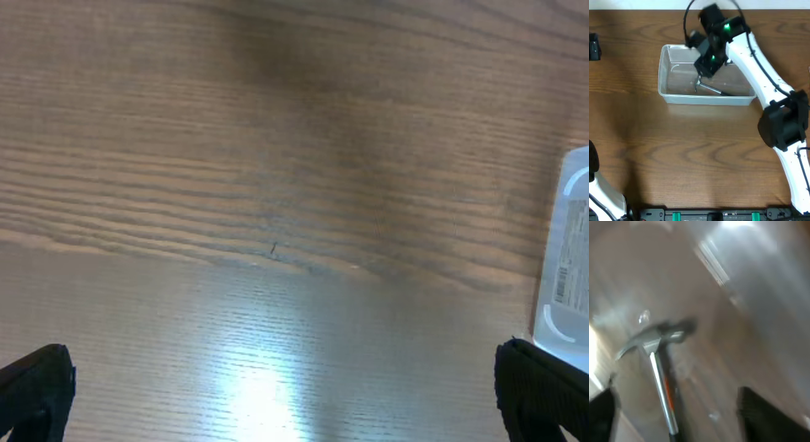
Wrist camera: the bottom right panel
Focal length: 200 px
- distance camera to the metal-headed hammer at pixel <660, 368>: 7.5 inches
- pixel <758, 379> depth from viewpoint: 7.8 inches
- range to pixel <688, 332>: 7.4 inches
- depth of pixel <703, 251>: 7.0 inches
